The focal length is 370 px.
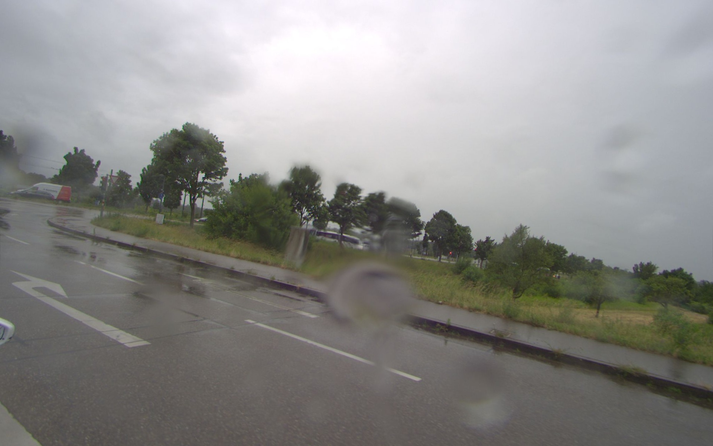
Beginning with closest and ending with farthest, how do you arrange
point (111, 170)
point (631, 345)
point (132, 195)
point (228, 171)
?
point (631, 345)
point (111, 170)
point (228, 171)
point (132, 195)

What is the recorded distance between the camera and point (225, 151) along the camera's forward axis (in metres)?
37.2

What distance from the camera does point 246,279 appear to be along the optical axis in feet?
34.4

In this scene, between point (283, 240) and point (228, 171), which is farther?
point (228, 171)

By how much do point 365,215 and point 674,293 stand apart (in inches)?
2131

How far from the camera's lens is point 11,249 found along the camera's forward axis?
9.24 metres

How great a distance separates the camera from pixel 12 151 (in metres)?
55.2

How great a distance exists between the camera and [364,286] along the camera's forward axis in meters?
10.9

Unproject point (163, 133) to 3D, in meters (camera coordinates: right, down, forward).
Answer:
(-17.63, -8.70, 33.28)

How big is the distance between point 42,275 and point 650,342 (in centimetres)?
1233

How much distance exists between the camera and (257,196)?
100 ft

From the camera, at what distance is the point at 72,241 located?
13.1m

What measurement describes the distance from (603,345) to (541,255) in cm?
2883

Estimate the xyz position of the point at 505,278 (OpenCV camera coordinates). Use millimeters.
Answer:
(14036, 4122, 34893)

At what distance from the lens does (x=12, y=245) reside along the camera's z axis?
9.93m

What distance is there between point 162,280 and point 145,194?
68551mm

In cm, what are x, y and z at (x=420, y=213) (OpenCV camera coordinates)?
(1184, -360, 6949)

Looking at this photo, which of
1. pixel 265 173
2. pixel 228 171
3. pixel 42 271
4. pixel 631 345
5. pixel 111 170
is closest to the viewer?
pixel 42 271

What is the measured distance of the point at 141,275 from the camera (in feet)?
28.4

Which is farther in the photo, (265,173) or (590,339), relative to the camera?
(265,173)

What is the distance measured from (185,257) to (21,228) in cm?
853

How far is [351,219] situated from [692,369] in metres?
47.4

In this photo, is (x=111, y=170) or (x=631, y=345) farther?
(x=111, y=170)
